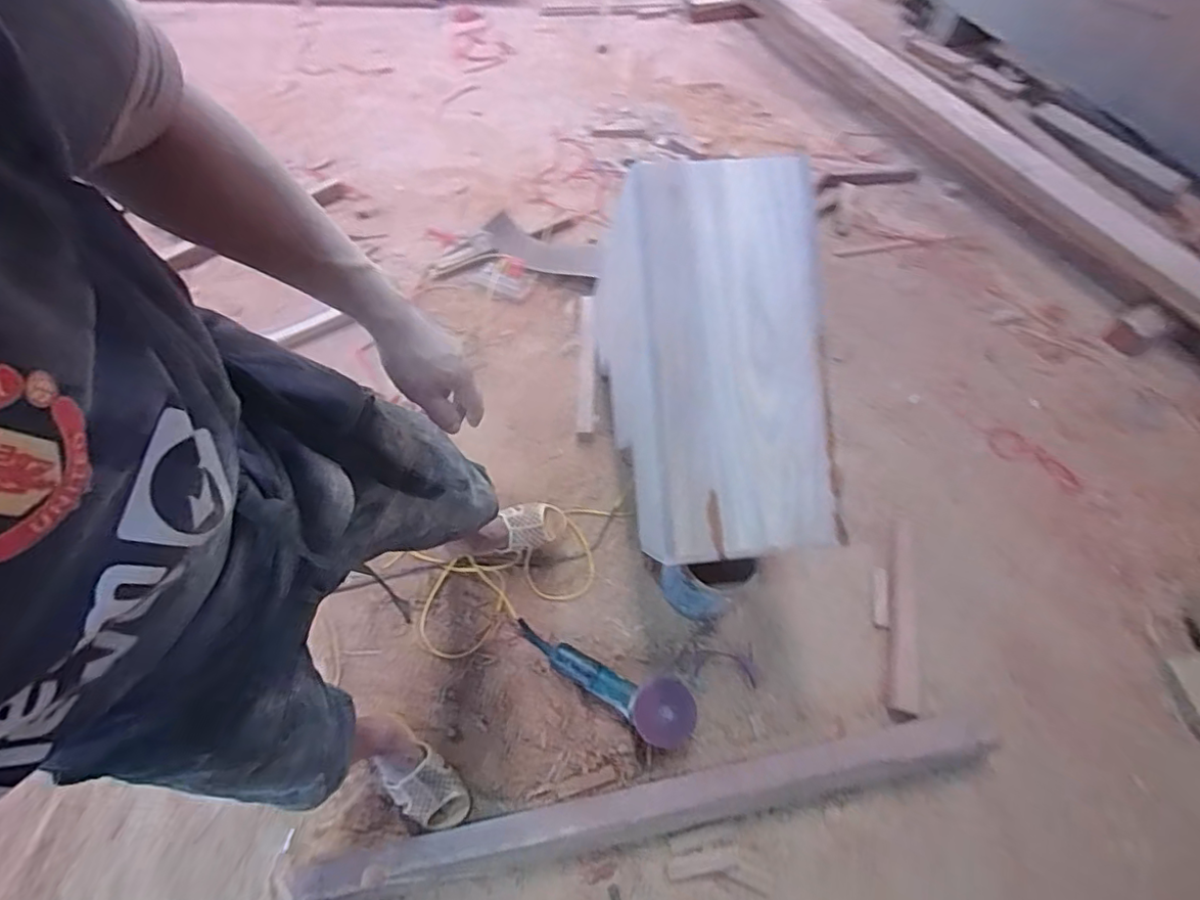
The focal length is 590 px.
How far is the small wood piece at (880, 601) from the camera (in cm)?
131.4
